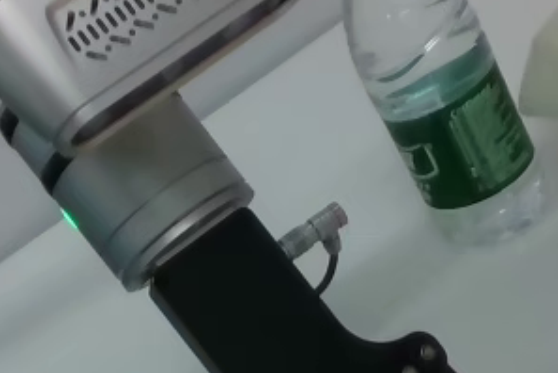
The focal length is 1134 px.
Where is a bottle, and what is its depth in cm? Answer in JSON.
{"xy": [433, 87], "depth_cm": 52.6}
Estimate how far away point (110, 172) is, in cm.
35.0
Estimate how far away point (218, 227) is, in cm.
35.9
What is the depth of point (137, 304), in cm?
73.2
